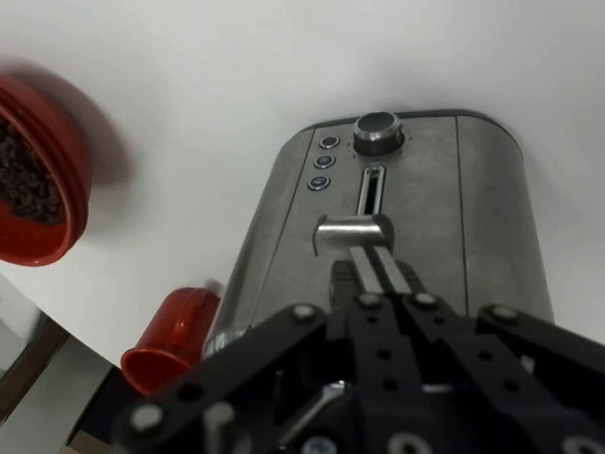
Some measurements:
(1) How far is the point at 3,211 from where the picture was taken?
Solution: approx. 38.1 cm
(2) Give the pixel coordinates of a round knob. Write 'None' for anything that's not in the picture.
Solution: 378,128
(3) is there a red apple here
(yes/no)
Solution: no
